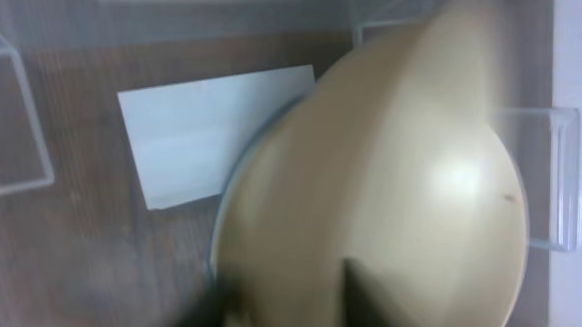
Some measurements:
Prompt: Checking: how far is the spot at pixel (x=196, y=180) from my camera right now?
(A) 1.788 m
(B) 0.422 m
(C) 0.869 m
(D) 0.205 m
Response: D

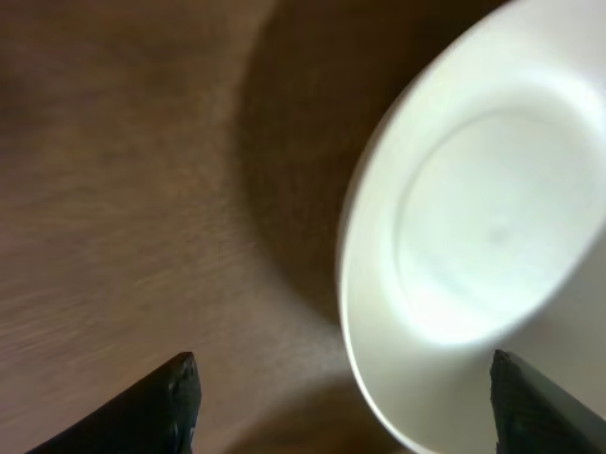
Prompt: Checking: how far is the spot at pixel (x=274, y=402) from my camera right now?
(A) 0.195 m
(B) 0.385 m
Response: A

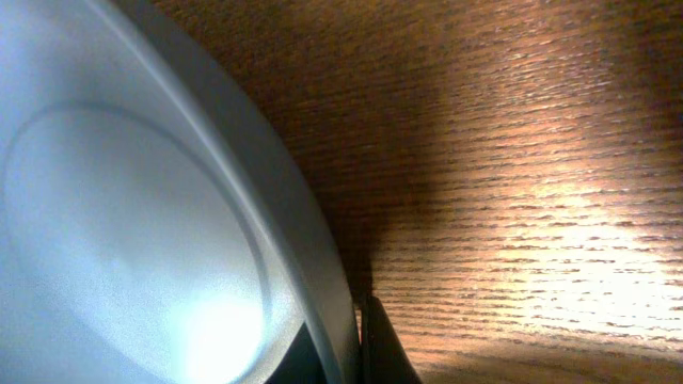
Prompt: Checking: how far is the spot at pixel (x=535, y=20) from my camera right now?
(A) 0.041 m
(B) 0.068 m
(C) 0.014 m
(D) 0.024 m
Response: B

